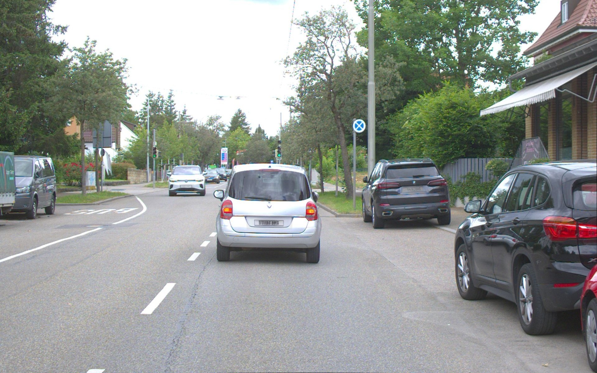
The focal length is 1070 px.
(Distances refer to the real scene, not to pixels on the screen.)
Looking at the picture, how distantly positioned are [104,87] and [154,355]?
134 ft

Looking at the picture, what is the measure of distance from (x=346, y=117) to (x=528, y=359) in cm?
3367

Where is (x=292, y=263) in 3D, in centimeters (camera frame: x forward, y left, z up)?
(1651, 7, -124)

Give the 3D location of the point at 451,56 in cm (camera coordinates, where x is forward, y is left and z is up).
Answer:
(4488, -653, 530)

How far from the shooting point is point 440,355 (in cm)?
870

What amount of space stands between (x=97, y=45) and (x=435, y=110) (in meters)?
17.8

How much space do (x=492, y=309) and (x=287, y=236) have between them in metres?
4.85

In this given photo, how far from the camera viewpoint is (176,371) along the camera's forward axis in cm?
791

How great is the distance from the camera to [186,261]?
54.1 ft

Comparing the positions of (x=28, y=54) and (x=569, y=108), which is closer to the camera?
(x=569, y=108)

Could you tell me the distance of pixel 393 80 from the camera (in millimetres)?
42308

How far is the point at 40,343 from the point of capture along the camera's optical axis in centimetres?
898

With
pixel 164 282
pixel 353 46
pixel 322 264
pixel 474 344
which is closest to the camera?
pixel 474 344

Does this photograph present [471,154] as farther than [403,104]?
No

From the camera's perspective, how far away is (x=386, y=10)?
47.9 m

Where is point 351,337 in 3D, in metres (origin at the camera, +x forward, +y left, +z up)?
(9.61, -0.50, -1.39)

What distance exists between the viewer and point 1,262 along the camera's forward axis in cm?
1653

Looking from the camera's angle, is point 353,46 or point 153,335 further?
point 353,46

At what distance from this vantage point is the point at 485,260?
1180 centimetres

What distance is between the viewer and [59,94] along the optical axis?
58.0 m

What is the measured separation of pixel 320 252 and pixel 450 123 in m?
20.8

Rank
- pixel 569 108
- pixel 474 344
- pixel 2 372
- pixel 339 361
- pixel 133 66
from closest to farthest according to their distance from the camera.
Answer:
pixel 2 372 < pixel 339 361 < pixel 474 344 < pixel 569 108 < pixel 133 66

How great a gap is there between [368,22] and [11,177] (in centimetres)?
1981
